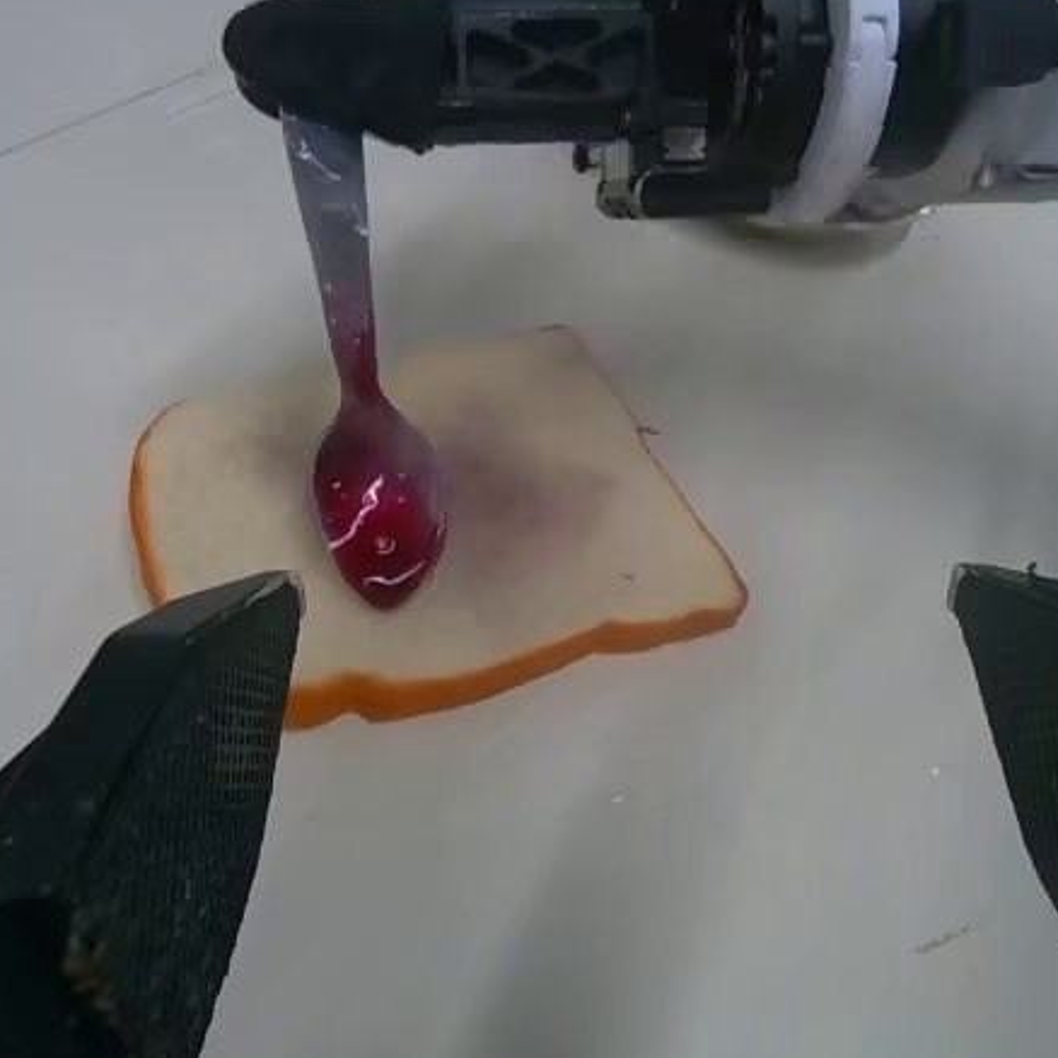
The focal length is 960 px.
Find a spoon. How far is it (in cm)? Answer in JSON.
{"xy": [378, 510], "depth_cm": 20.8}
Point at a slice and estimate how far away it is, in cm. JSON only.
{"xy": [578, 559], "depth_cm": 23.5}
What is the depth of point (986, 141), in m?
0.18
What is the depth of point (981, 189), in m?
0.19
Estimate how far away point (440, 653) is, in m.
0.21
